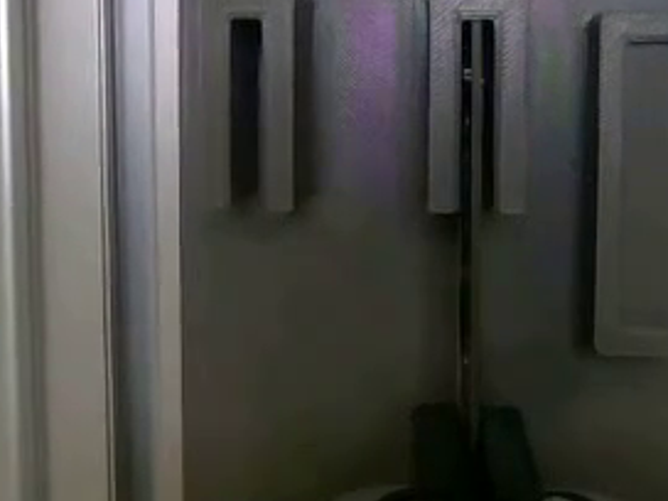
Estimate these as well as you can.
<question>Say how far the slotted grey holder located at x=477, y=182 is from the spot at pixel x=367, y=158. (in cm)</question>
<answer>Close to 2.7 centimetres.</answer>
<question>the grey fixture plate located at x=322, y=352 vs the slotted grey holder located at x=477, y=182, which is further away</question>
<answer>the grey fixture plate</answer>
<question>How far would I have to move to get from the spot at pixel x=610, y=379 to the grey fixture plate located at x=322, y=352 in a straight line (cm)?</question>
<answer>Close to 5.2 centimetres.</answer>
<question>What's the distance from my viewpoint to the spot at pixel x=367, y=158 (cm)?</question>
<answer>The depth is 17.3 centimetres.</answer>
